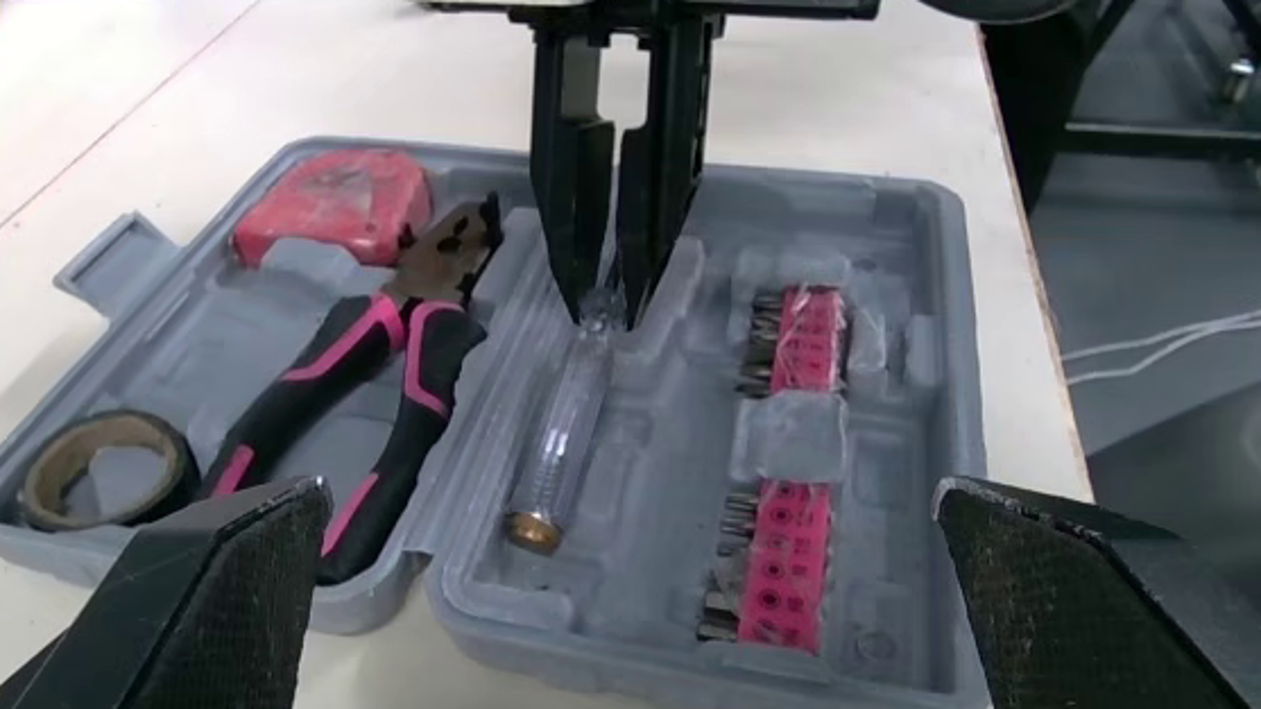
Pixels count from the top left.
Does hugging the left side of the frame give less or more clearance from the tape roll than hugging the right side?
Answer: less
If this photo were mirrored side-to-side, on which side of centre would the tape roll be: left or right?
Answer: right
